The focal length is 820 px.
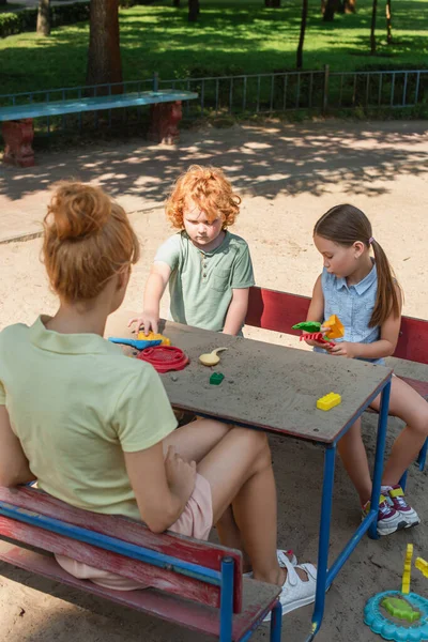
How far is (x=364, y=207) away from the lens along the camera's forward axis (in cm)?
799

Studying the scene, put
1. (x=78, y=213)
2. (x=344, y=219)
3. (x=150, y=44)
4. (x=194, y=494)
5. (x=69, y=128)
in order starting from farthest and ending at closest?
(x=150, y=44) > (x=69, y=128) > (x=344, y=219) > (x=194, y=494) > (x=78, y=213)

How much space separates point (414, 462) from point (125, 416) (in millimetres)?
2317

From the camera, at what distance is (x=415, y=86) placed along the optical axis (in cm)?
1330

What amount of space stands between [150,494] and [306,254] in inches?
190

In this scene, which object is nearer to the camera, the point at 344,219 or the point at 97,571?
the point at 97,571

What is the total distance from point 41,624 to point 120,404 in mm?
1267

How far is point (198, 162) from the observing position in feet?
30.9

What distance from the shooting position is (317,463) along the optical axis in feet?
12.7

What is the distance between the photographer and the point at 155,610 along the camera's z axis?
85.7 inches

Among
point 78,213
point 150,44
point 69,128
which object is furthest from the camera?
point 150,44

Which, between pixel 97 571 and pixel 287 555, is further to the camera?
pixel 287 555

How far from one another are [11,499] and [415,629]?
145cm

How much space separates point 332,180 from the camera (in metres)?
8.88

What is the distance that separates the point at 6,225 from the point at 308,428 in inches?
202

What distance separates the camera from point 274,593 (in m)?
2.29

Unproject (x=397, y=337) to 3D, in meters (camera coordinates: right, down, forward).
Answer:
(0.78, 0.07, 3.50)

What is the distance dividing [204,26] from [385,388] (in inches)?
909

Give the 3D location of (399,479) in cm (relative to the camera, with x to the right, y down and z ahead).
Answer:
(78, 67, 346)

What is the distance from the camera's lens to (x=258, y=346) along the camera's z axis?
10.3 feet

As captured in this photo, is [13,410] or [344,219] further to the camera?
[344,219]

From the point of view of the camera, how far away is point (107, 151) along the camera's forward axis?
32.6 feet

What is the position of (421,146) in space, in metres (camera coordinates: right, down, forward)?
(2.71, -2.29, 10.77)
